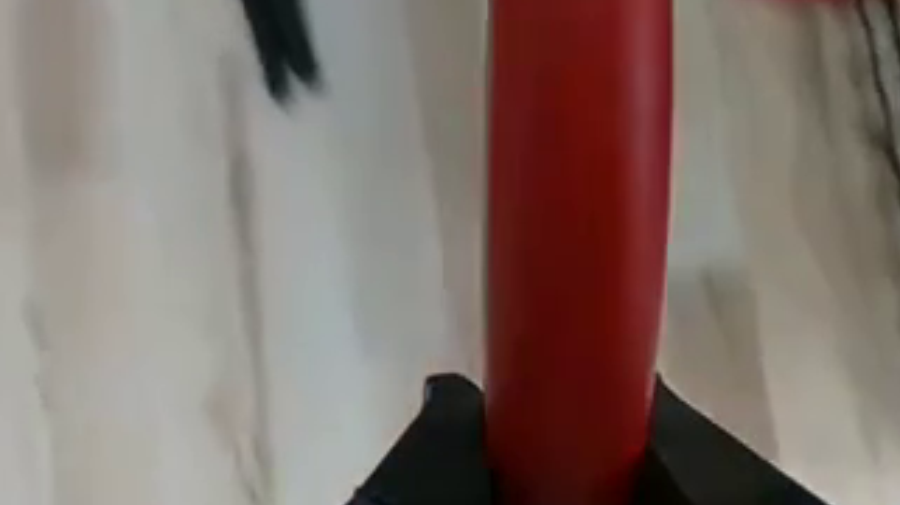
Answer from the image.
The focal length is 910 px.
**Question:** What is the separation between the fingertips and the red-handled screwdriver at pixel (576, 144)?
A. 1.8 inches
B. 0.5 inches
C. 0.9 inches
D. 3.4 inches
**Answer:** A.

